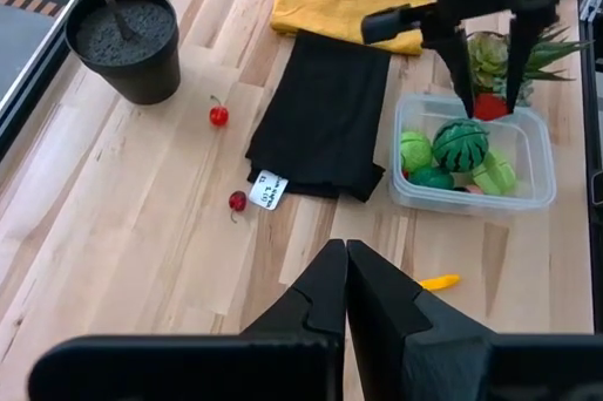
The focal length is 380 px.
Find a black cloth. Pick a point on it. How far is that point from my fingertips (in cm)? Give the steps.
Where the fingertips would meet: pixel (352, 259), depth ≈ 11.0 cm
Black cloth: pixel (326, 119), depth ≈ 49.9 cm
Ahead = object depth − fingertip depth = 49.9 − 11.0 = 38.9 cm
Right of the fingertips ≈ 0.3 cm
Down from the fingertips ≈ -11.7 cm
Total distance = √(ahead² + right² + down²) = √(38.9² + 0.3² + (-11.7)²) = 40.6 cm
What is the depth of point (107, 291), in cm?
40.8
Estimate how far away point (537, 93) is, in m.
0.551
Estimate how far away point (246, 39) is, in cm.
55.1
